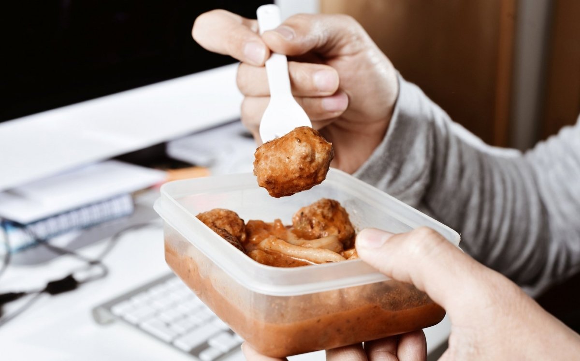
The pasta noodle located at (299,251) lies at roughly 47.0 cm from the camera.
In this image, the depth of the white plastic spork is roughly 54.7 cm.
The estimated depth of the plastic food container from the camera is 42.3 cm.
